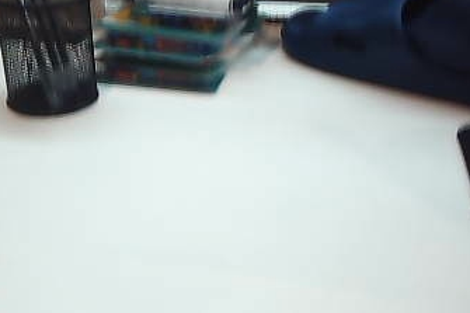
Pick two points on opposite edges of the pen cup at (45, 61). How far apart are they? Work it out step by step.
Real size ~ 9.6 cm
Edges: (40, 3), (50, 114)
Apparent size = sqrt((50 - 40)**2 + (114 - 3)**2) = 111 px
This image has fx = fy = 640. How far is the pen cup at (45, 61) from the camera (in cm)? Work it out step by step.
Depth = focal length * real size / apparent size = 640 * 9.6 / 111 = 55.4 cm
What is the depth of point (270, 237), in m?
0.389
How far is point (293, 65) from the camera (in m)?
0.636
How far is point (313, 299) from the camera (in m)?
0.340
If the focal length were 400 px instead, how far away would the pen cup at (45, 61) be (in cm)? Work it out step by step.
Depth = focal length * real size / apparent size = 400 * 9.6 / 111 = 34.6 cm
